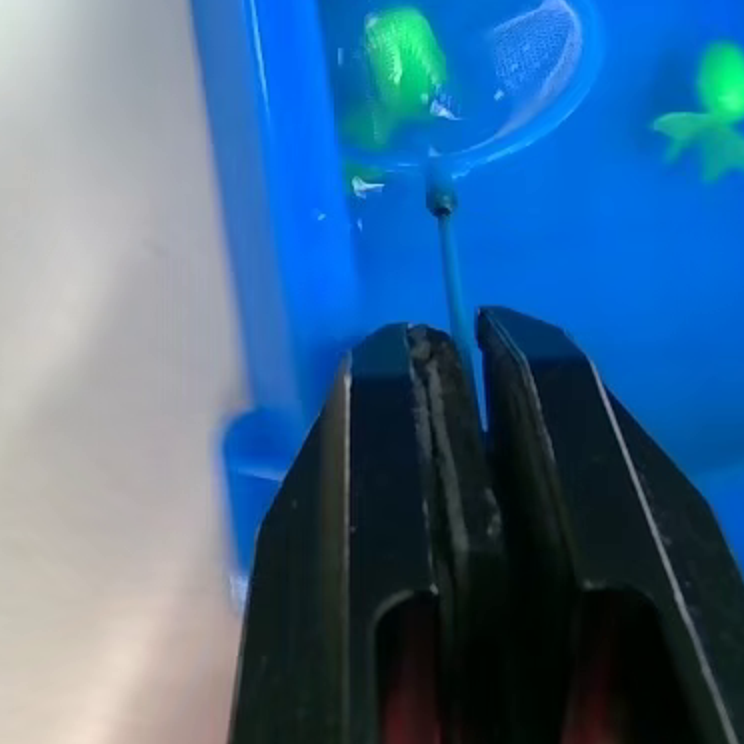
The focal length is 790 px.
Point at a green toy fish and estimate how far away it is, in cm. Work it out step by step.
Position in the image: (729, 85)
Opposite edges: (701, 64), (716, 179)
Apparent size = √((716 − 701)² + (179 − 64)²) = 116 px
Physical size ≈ 2.8 cm
Depth = focal length × physical size / apparent size = 790 × 2.8 / 116 = 19.1 cm
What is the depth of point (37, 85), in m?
0.153
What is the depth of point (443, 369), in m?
0.080
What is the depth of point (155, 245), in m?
0.154
